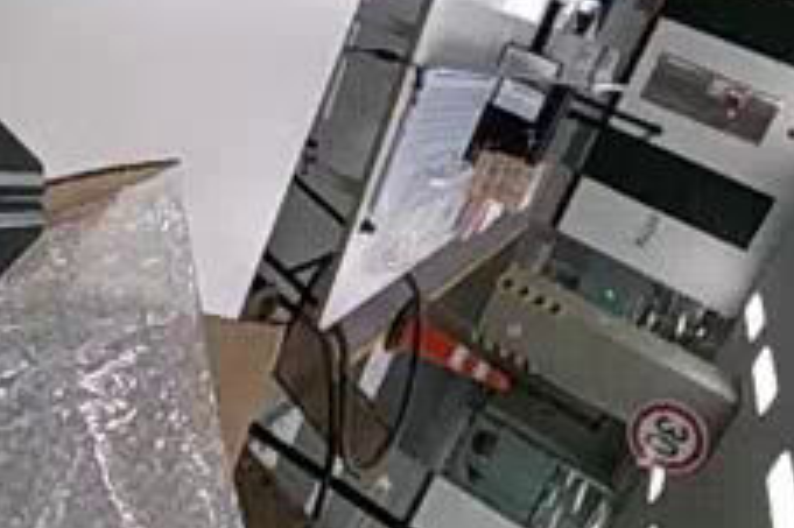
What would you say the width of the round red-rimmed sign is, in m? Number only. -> 0.43
